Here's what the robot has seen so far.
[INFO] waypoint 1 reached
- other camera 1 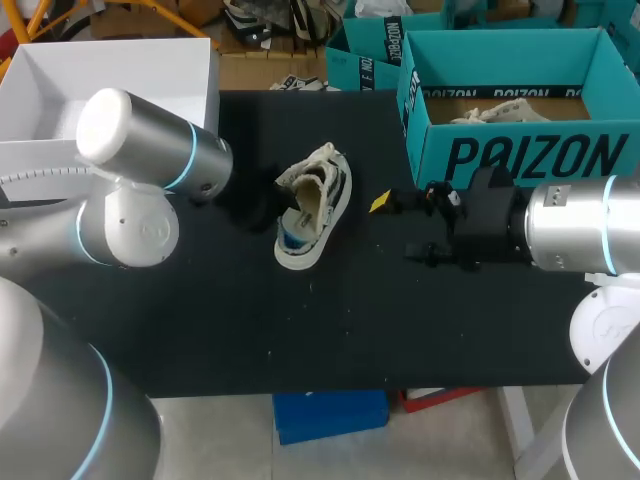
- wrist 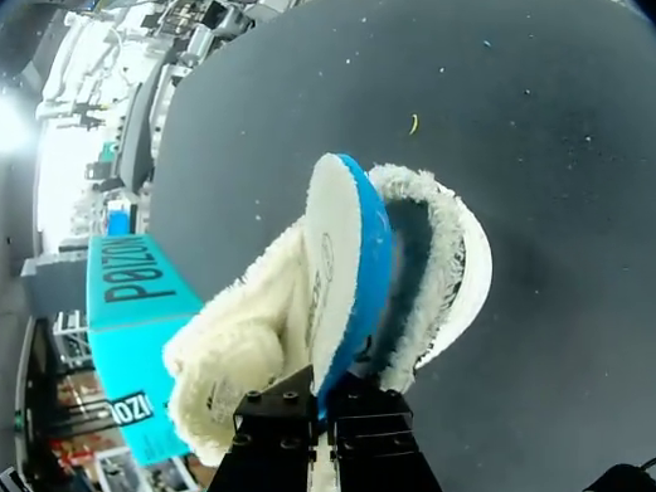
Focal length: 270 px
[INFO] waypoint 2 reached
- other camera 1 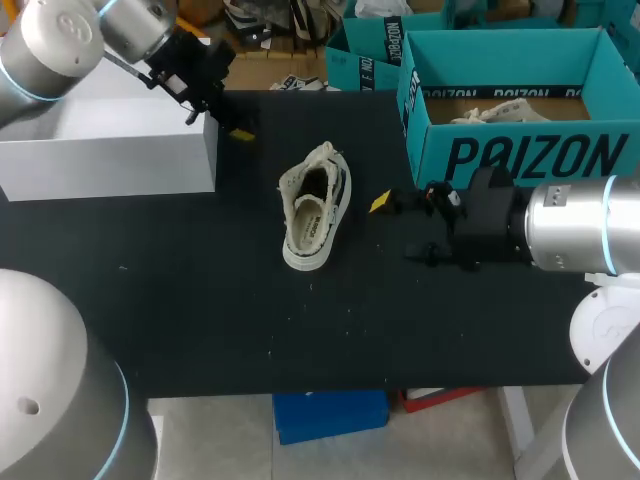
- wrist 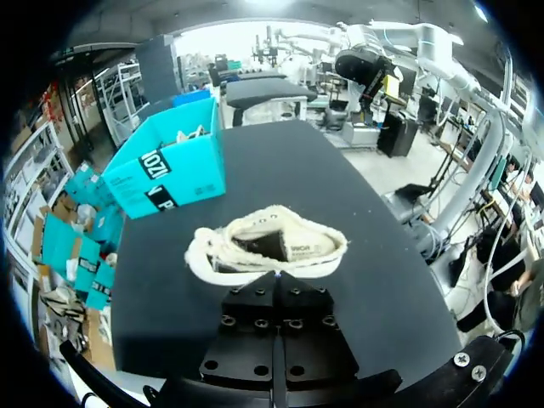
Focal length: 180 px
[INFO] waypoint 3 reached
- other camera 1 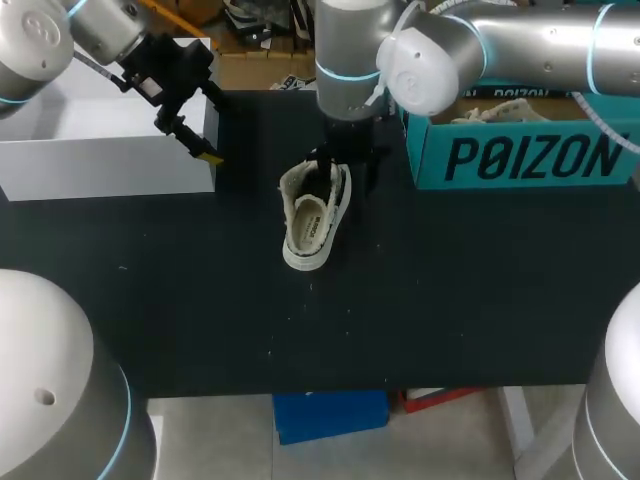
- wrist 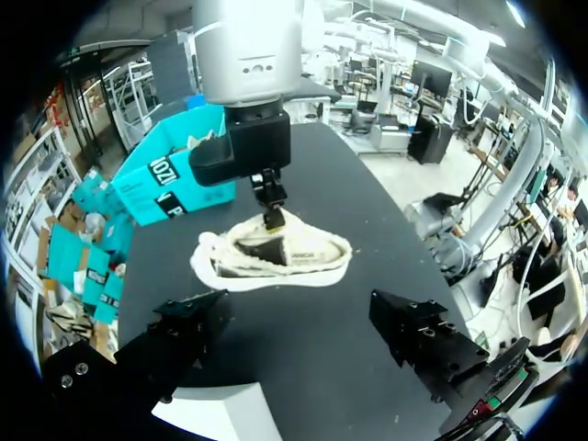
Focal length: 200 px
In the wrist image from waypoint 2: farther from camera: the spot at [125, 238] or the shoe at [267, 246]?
spot at [125, 238]
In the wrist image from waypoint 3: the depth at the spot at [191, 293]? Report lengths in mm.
297
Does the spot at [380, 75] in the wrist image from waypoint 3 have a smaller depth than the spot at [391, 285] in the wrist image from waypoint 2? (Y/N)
N
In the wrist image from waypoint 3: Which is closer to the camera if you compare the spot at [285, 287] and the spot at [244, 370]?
spot at [244, 370]
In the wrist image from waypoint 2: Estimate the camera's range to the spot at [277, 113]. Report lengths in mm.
2451
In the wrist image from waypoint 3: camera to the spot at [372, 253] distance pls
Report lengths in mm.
348
